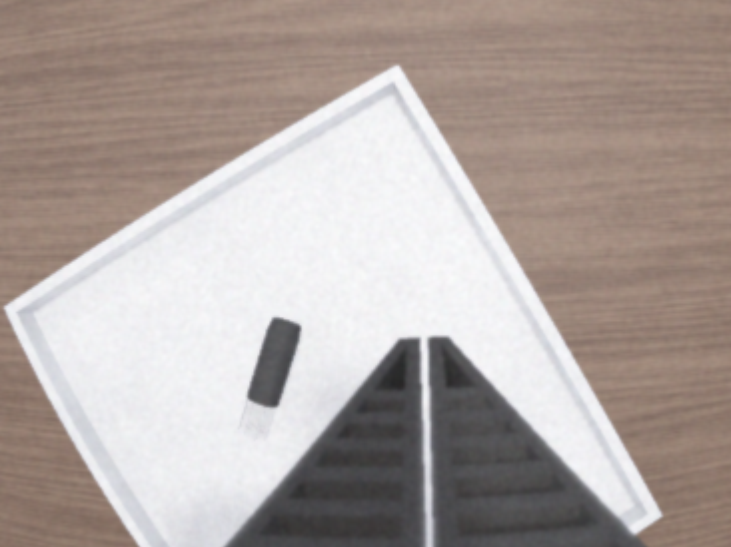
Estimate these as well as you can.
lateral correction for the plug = Left
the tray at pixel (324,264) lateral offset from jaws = Left by 4 cm
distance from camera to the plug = 23 cm
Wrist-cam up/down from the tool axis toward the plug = Down
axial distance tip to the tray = 13 cm
